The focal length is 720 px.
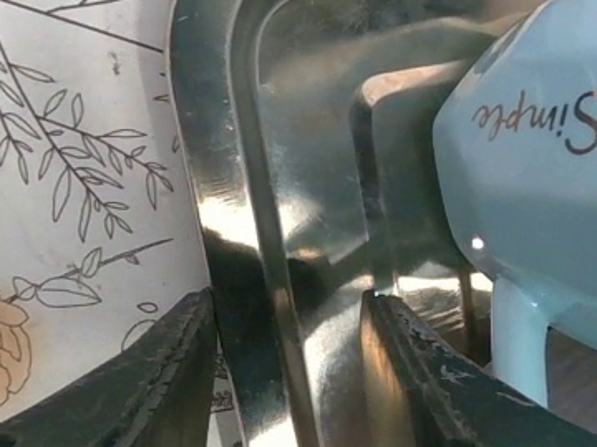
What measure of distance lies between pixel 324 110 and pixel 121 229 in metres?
0.05

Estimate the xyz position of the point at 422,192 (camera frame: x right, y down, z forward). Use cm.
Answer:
(2.9, -0.7, 16.9)

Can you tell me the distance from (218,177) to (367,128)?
0.135ft

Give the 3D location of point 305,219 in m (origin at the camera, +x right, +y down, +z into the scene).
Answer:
(0.002, -0.001, 0.159)

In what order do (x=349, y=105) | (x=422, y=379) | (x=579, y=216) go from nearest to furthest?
(x=422, y=379) → (x=579, y=216) → (x=349, y=105)

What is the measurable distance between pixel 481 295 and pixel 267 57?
0.258ft

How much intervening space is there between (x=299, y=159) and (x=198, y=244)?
29 millimetres

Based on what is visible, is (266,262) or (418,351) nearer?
(418,351)

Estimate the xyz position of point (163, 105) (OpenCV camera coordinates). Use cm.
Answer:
(-2.7, -2.4, 14.4)

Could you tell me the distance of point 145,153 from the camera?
144 mm

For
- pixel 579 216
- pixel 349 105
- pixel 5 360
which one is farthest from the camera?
pixel 349 105

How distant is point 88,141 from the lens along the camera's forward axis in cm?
13.9

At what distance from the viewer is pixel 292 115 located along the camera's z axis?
0.15 meters

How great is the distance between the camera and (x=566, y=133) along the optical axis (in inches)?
4.72

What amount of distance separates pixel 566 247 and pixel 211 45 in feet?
0.24

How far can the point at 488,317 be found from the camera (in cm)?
17.8

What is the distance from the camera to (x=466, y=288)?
6.91 inches

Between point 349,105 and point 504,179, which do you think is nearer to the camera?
point 504,179

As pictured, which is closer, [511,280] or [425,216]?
[511,280]

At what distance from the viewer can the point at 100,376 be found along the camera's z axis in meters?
0.10

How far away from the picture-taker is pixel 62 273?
0.14 m

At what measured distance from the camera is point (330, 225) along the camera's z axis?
0.16 metres

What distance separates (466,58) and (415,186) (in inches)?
1.30
